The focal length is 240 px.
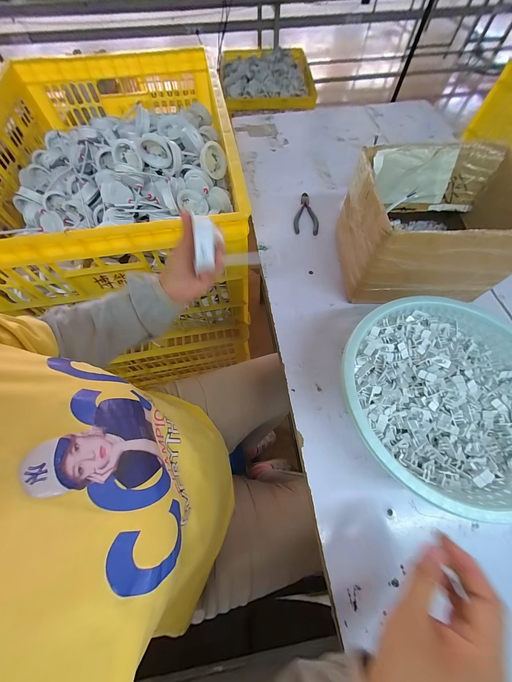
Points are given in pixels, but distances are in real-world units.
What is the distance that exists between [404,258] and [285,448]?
90.9 cm

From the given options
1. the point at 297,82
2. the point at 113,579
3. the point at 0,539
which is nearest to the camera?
the point at 0,539

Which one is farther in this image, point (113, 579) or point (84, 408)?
point (84, 408)

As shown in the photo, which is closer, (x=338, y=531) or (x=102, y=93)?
(x=338, y=531)

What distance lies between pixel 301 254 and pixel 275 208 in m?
0.152

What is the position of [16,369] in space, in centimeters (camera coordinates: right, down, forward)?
(-19.2, 2.3, 19.4)

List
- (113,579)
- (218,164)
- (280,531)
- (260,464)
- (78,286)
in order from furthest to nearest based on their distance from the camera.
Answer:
(260,464) → (218,164) → (78,286) → (280,531) → (113,579)

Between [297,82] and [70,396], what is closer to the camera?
[70,396]

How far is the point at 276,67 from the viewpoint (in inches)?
71.58

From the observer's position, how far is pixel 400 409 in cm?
30.4

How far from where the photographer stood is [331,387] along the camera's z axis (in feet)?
1.213

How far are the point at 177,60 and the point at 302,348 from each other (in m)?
1.100

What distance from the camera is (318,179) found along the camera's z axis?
1.963ft

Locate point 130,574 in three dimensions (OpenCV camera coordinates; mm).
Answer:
(-86, 160, 166)

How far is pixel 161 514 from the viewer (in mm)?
204

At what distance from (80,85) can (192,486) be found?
1278 millimetres

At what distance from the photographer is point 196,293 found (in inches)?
14.21

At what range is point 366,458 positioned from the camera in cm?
32.8

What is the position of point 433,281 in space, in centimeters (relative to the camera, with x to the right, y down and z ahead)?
(27.1, -9.1, 37.0)

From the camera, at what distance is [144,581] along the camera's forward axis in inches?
6.76

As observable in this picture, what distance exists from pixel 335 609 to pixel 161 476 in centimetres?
24.5

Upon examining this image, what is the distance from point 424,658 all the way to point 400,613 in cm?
2.3

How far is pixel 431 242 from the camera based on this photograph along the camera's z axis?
30.1 cm
